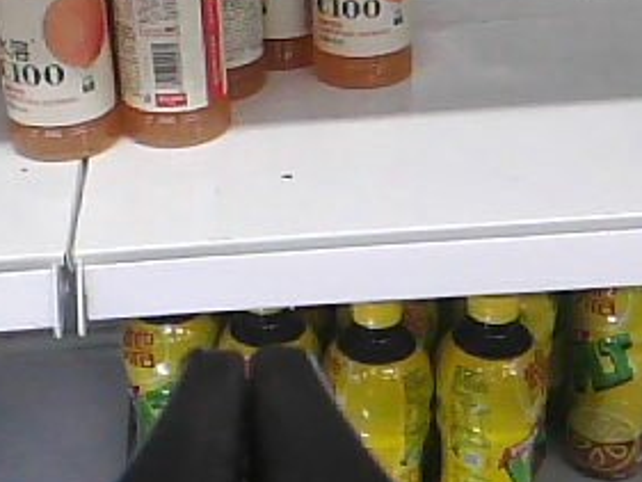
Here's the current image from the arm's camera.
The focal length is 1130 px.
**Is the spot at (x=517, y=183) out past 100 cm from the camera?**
Nope.

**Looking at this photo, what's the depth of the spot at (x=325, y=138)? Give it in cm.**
Approximately 64.7 cm.

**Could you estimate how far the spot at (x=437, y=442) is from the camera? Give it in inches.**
Approximately 28.9 in.

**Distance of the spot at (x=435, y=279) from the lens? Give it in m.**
Approximately 0.560 m.

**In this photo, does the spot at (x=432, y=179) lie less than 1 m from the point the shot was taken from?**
Yep.

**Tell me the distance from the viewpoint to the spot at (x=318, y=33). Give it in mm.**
Approximately 705 mm.

